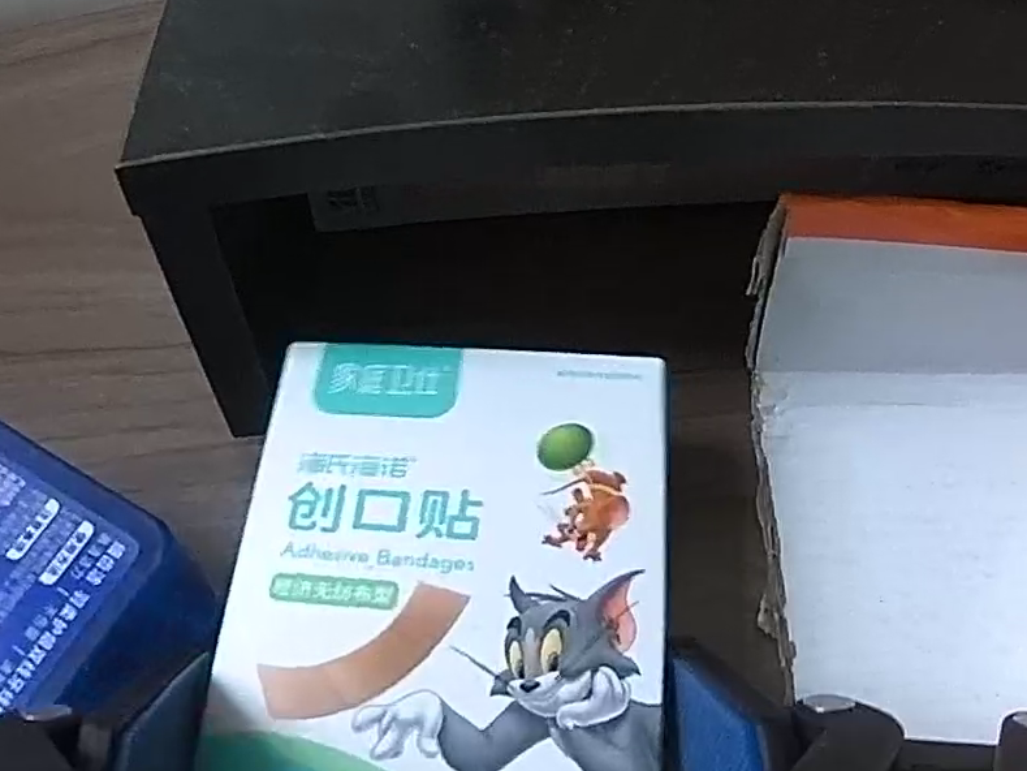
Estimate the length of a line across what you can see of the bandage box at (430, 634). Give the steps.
Actual span ≈ 6.8 cm
Opposite edges: (221, 625), (663, 644)
Apparent span = √((663 − 221)² + (644 − 625)²) = 442 px
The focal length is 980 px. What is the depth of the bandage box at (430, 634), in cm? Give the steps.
Distance = focal length × actual span / apparent span = 980 × 6.8 / 442 = 15.1 cm
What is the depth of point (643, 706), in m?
0.136
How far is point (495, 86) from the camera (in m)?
0.151
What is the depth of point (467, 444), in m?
0.164
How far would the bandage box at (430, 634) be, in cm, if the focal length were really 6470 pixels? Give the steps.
Distance = focal length × actual span / apparent span = 6470 × 6.8 / 442 = 99.5 cm
